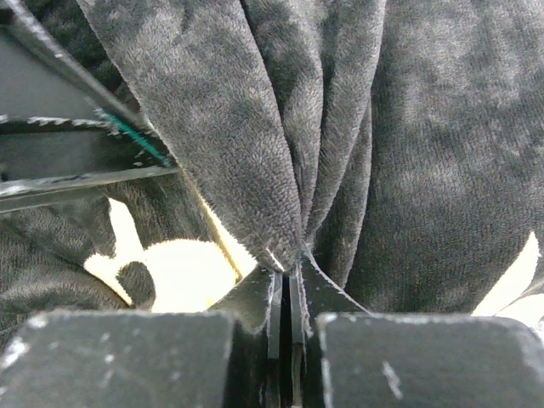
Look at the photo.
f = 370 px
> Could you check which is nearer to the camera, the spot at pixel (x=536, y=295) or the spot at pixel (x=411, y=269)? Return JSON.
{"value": "spot at pixel (x=411, y=269)"}
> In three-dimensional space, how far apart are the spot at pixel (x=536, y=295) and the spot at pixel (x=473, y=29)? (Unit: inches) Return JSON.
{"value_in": 6.9}
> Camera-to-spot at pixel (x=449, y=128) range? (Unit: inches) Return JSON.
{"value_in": 7.3}
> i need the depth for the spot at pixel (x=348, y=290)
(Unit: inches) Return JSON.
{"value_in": 7.0}
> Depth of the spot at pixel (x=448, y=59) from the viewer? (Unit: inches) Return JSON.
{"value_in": 7.8}
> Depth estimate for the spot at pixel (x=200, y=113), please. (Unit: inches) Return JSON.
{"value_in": 5.4}
